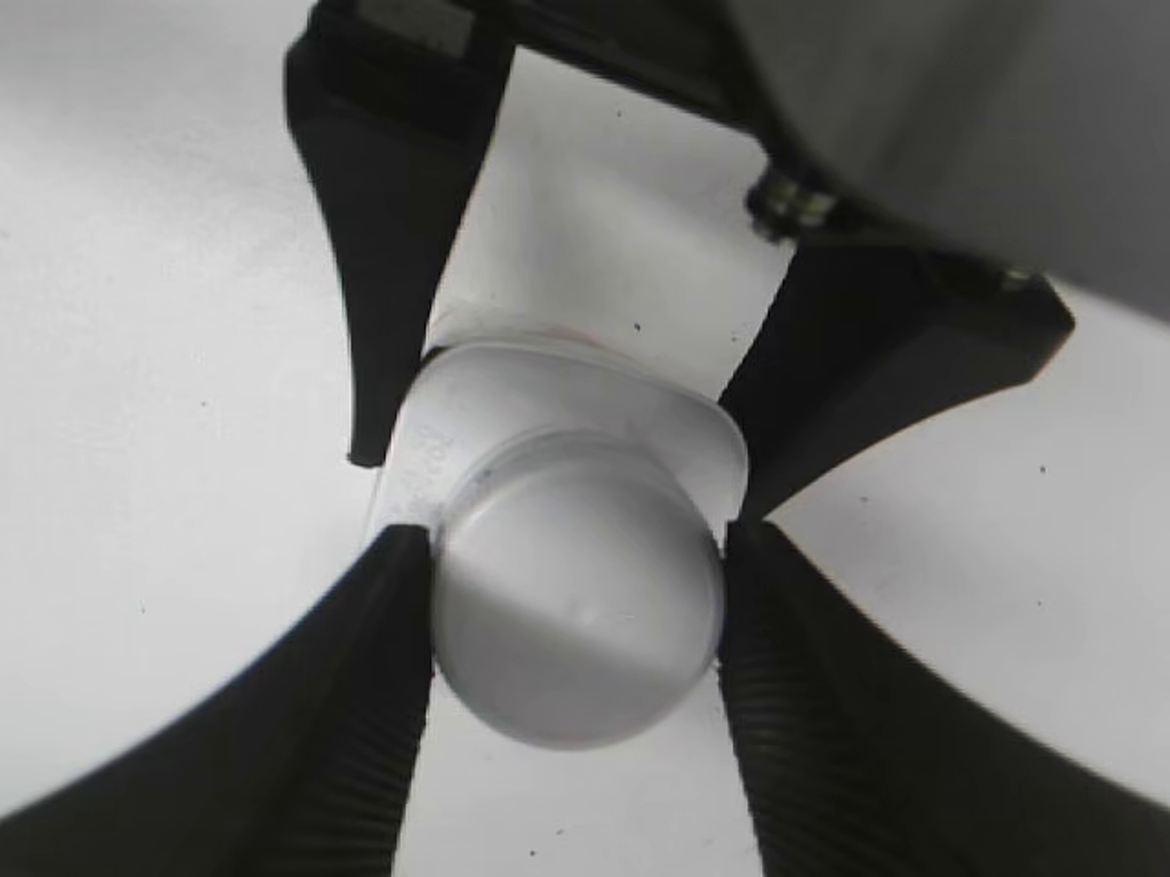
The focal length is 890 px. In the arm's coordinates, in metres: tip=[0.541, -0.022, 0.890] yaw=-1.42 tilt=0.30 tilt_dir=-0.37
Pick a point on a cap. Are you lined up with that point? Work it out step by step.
Cap: at (576, 603)
Where the gripper would land: (580, 593)
Gap right in the image ≈ -0.001 m
Gap up in the image ≈ 0.000 m
Image right, in the arm's axes = (cos(yaw), sin(yaw)) = (cos(-1.42), sin(-1.42)) = (0.150, -0.989)
Image up, in the arm's axes = (-sin(yaw), cos(yaw)) = (0.989, 0.150)
Move = gap right * image right + gap up * image up = -0.001 * (0.150, -0.989) + 0.000 * (0.989, 0.150) = (0.000, 0.001) m
Goal = tip + move = (0.541, -0.022) + (0.000, 0.001) = (0.541, -0.021) m
Distance to move = sqrt(0.000^2 + 0.001^2) = 0.001 m
Lined up (within 0.02 m)? 0.001 < 0.02, so yes
